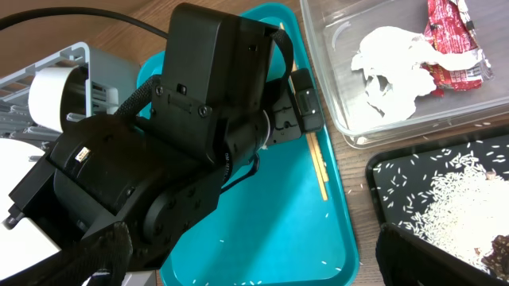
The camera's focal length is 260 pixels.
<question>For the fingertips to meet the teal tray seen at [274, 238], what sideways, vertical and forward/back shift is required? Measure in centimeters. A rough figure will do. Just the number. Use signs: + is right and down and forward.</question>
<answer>[+3, +20, +20]</answer>
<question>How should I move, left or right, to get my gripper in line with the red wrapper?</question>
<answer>right</answer>
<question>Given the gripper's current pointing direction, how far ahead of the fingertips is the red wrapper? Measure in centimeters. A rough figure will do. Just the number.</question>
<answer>23</answer>
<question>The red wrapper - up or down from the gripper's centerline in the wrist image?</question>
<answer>up</answer>
